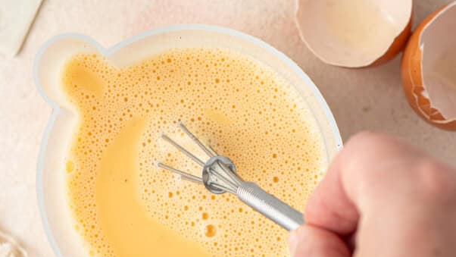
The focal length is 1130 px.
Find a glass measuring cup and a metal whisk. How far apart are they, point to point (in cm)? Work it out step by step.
Glass measuring cup: pixel (60, 149), depth ~ 42.5 cm
Metal whisk: pixel (232, 183), depth ~ 39.1 cm
Gap across the image ~ 6.5 cm
Depth gap = 42.5 - 39.1 = 3.4 cm
Total distance = sqrt(gap across the image**2 + depth gap**2) = sqrt(6.5**2 + 3.4**2) = 7.3 cm
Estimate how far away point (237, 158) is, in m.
0.422
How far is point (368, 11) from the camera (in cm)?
42.8
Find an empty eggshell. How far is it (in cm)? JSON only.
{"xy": [356, 10], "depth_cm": 42.8}
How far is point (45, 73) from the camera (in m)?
0.415
